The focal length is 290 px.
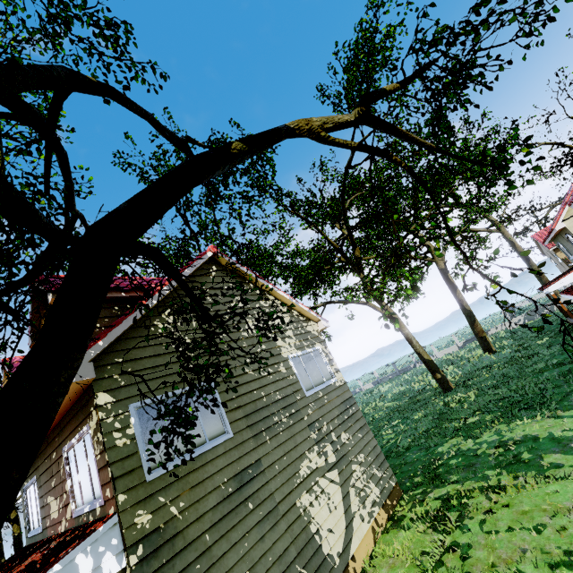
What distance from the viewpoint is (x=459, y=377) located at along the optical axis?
21875 mm

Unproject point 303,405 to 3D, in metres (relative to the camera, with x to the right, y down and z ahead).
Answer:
(0.50, 3.61, 8.72)

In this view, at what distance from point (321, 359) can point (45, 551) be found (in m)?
8.25

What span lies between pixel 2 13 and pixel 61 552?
9945 millimetres

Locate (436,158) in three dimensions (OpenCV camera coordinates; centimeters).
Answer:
(223, -191, 427)

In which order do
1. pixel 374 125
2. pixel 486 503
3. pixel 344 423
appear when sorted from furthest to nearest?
pixel 344 423
pixel 486 503
pixel 374 125

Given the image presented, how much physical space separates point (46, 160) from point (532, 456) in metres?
13.0

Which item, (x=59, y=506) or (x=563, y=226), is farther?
(x=563, y=226)

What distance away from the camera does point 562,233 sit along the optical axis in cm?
2030

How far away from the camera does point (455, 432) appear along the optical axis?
12.3 metres

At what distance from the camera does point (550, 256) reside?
150 feet

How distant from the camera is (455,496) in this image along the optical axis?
800 centimetres

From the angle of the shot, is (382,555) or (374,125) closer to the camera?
(374,125)

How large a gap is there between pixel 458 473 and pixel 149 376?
32.1 ft

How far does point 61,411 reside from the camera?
6.07m

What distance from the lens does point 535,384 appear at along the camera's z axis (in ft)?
43.5

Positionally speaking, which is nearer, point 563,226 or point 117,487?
point 117,487

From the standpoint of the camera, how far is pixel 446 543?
647 cm

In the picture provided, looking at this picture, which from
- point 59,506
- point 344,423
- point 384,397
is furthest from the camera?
point 384,397

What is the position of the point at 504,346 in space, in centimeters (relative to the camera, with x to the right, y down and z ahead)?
(1913, 530, 2514)

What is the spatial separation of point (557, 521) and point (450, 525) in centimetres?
212

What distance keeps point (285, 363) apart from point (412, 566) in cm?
547

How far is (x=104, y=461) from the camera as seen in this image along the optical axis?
496cm
